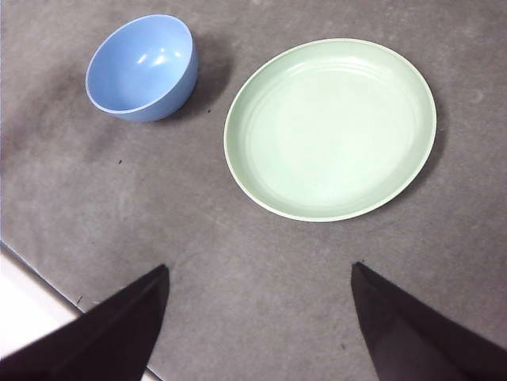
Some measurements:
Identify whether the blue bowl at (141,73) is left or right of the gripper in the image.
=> Left.
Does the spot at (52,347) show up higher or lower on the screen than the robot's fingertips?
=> Lower.
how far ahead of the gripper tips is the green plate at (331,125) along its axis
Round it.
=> Roughly 0.26 meters.
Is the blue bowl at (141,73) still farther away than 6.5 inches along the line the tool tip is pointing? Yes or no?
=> Yes.
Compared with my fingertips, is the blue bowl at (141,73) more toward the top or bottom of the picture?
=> Top.
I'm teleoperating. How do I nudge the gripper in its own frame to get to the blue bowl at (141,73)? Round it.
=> 0.15 meters left; 0.04 meters up; 0.37 meters forward.
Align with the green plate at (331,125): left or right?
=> Right.
